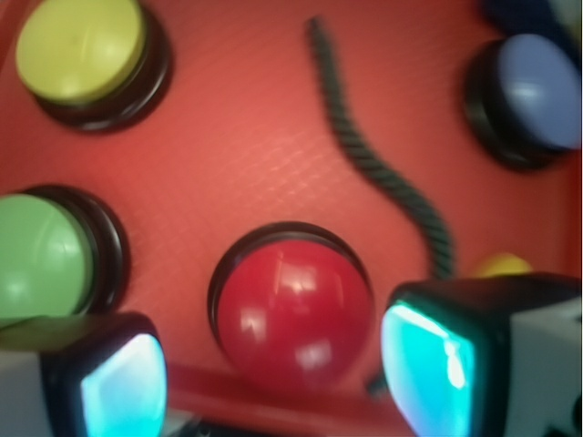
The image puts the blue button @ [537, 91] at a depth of 153 mm.
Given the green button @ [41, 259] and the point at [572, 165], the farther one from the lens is the point at [572, 165].
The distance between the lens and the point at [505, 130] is 161 mm.
